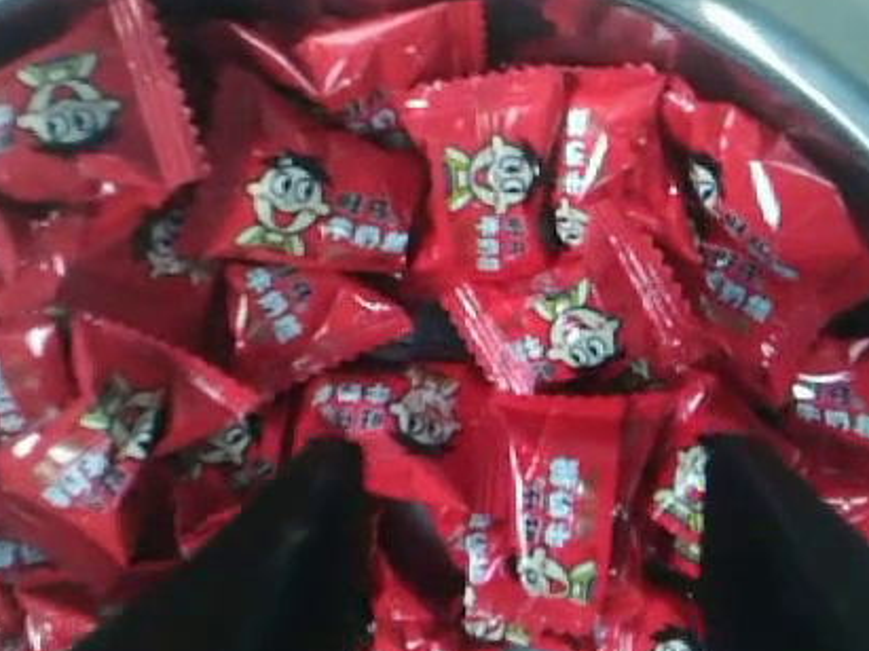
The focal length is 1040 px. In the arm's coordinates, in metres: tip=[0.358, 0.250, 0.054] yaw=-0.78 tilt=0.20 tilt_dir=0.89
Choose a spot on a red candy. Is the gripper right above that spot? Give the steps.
Red candy: at (483, 129)
Spot straight below the gripper: (540, 381)
Gap right in the image ≈ -0.010 m
Gap up in the image ≈ 0.040 m
Image right, in the arm's axes = (cos(yaw), sin(yaw)) = (cos(-0.78), sin(-0.78)) = (0.711, -0.703)
Image up, in the arm's axes = (-sin(yaw), cos(yaw)) = (0.703, 0.711)
Move = gap right · image right + gap up · image up = -0.010 · (0.711, -0.703) + 0.040 · (0.703, 0.711) = (0.021, 0.035) m
Goal = tip + move = (0.358, 0.250) + (0.021, 0.035) = (0.379, 0.285) m
Length of the move = √(0.021² + 0.035²) = 0.041 m
Lined up (within 0.02 m)? 0.041 ≥ 0.02, so no
